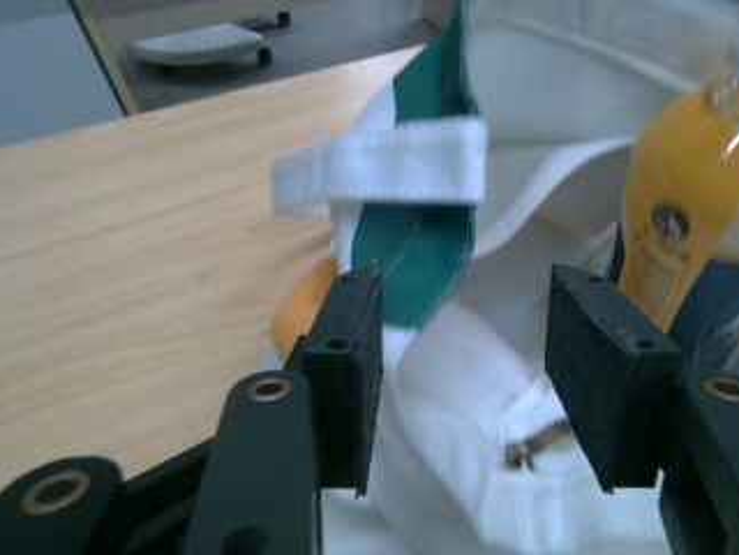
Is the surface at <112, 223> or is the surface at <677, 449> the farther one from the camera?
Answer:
I'd go with the surface at <112, 223>.
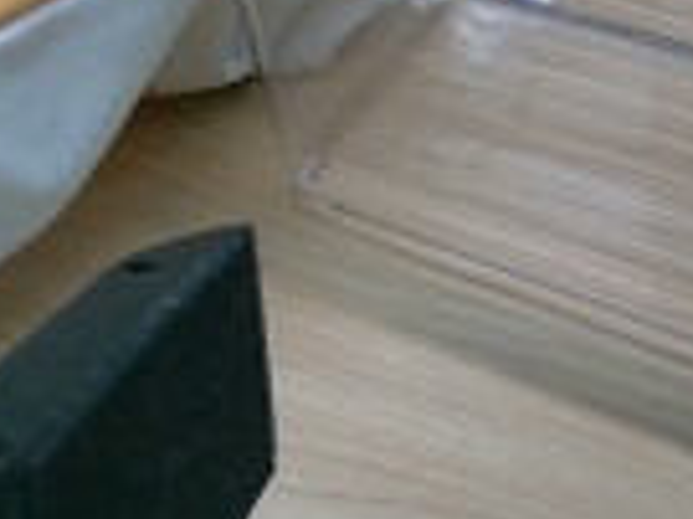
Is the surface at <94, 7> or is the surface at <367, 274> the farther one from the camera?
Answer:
I'd go with the surface at <367, 274>.
